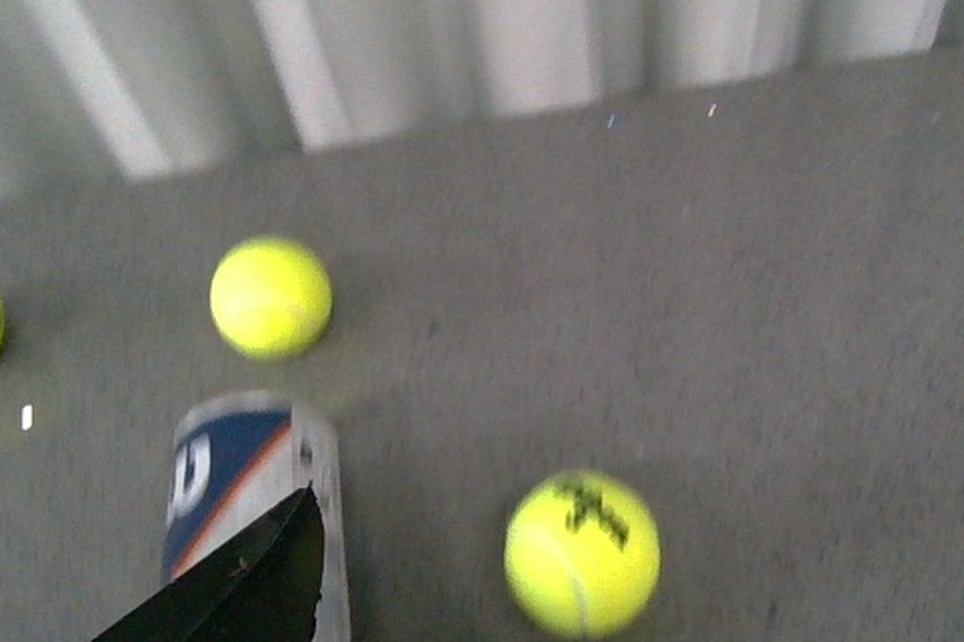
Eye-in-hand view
Relative to the gripper, is the can on the left? Yes or no? -> yes
Tell me whether the jaws would still fall short of the can once pushed 3 inches along their axis. Yes or no? -> yes
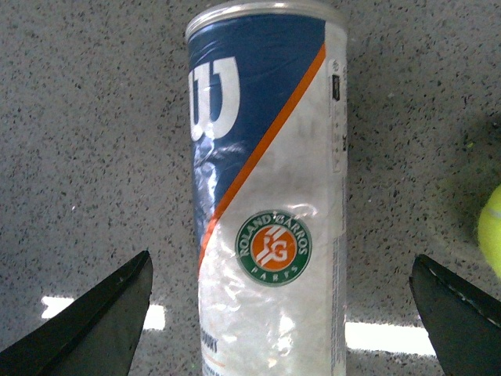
Tell me whether the jaws would still fall short of the can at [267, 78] once pushed 0.9 inches along their axis. Yes or no? -> yes
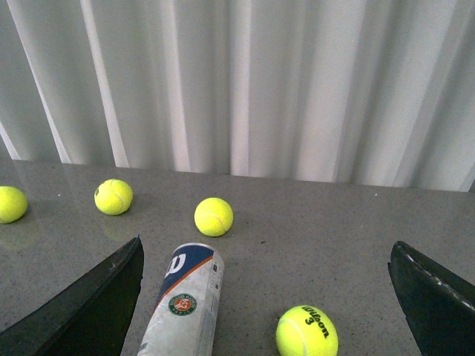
Tell me whether the jaws would still fall short of the can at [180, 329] once pushed 2.1 inches along their axis. Yes or no? -> yes
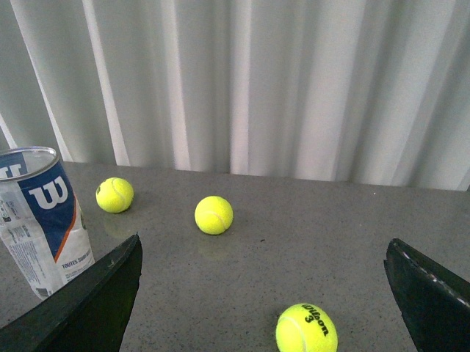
Tell me whether the jaws would still fall short of the can once pushed 10 inches along their axis. Yes or no? -> no
